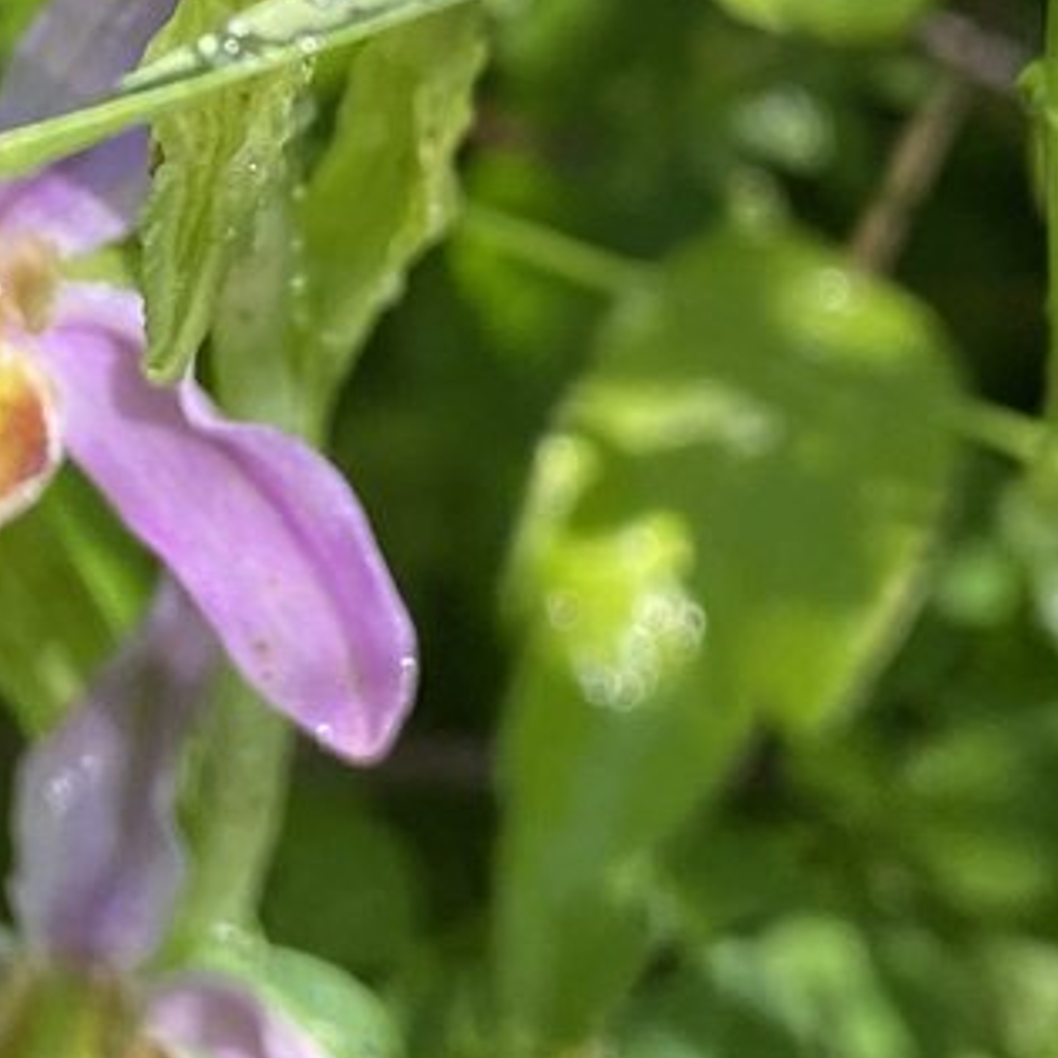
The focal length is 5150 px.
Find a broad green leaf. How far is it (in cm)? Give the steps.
Position in the image: (700, 572)
Opposite edges: (522, 1016), (838, 260)
Span in pixels = √((838 - 522)² + (1016 - 260)²) = 819 px
Physical span ≈ 3.2 cm
Distance = focal length × physical span / span in pixels = 5150 × 3.2 / 819 = 20.1 cm
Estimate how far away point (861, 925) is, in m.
0.213
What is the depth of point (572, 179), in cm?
22.9
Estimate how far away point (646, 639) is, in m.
0.198
